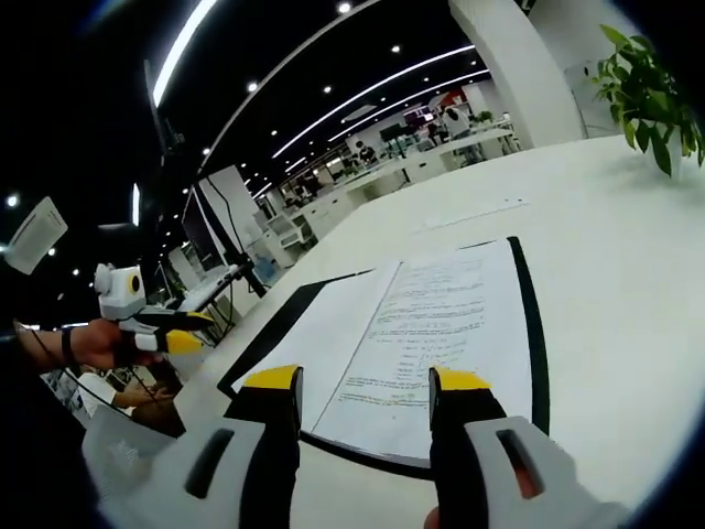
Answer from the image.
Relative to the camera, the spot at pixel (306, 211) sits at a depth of 302.9 centimetres.
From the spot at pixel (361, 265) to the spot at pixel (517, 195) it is 38.6 centimetres.
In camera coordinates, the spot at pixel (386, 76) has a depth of 361.6 centimetres.
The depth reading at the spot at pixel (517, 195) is 41.3 centimetres.
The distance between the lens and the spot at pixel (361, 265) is 50.0 centimetres.
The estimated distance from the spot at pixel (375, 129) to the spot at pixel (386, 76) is 184.0 centimetres.
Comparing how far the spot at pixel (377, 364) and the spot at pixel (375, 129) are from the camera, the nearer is the spot at pixel (377, 364).
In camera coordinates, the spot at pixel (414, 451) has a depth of 12.5 centimetres.
